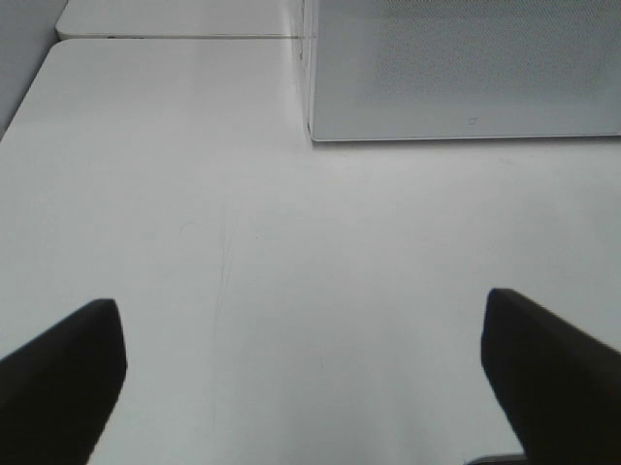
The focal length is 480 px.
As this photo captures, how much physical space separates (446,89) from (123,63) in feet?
1.360

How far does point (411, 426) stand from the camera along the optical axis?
345 millimetres

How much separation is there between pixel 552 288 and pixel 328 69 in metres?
0.282

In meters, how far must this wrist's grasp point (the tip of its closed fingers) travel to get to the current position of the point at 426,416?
0.272

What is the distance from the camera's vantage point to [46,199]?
0.477 m

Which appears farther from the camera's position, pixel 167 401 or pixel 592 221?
pixel 592 221

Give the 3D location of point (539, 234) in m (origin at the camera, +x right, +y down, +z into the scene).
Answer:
(0.220, 0.023, 0.462)

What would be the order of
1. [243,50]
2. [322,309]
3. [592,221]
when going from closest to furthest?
[322,309], [592,221], [243,50]

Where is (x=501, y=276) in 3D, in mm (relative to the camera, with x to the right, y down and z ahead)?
(172, 58, 431)

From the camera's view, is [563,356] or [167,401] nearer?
[563,356]

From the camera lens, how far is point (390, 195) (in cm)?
49.1

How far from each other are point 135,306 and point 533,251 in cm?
35.9

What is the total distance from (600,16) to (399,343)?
34.4cm

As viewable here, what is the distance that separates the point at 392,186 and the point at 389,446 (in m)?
0.252

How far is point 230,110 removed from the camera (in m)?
0.574

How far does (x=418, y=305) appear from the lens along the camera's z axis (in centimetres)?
41.0

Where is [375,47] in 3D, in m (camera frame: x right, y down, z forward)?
(0.062, -0.151, 0.442)

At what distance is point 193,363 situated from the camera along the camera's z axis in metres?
0.372

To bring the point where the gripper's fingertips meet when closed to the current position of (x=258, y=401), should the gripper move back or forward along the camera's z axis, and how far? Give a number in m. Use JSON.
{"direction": "forward", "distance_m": 0.234}

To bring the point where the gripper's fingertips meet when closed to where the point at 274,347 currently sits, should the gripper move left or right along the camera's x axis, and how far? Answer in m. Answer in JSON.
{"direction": "left", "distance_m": 0.027}

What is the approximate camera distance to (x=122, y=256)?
0.435m

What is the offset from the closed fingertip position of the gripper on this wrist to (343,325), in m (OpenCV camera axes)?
(0.029, 0.063, 0.274)

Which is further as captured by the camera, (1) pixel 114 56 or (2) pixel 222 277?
(1) pixel 114 56

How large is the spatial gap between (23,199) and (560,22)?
534 millimetres

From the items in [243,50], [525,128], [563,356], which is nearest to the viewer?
[563,356]

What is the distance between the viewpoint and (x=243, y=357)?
37.6 centimetres

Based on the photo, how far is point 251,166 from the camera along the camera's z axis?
0.514m
